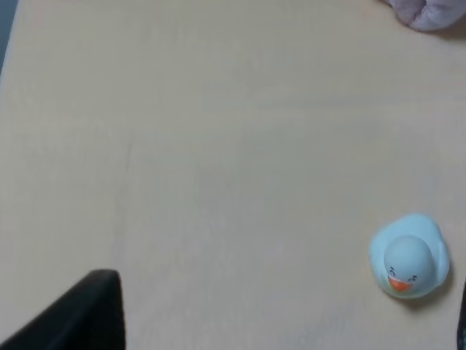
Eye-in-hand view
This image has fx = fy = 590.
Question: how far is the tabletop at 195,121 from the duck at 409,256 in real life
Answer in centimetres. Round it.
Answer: 18

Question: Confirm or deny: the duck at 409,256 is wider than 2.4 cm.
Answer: Yes.

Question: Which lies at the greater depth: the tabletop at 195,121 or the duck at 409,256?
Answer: tabletop

